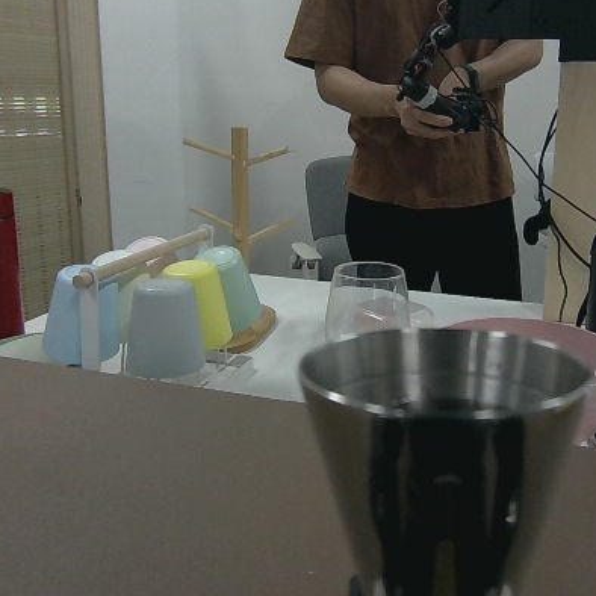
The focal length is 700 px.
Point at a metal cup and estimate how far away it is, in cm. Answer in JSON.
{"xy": [443, 428], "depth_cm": 12.1}
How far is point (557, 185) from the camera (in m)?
1.067
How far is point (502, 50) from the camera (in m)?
1.428
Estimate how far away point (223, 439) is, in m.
0.497
